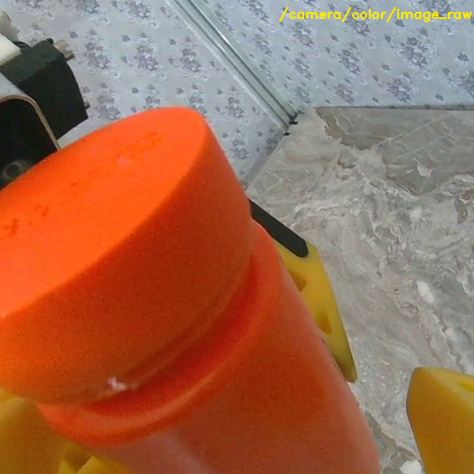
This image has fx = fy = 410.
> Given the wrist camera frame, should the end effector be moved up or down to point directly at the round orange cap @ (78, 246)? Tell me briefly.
The answer is up.
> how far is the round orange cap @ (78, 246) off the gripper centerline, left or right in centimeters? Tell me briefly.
Close to 1.8cm left.
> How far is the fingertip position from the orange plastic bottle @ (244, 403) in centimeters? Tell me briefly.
The fingertips are 3.9cm from the orange plastic bottle @ (244, 403).
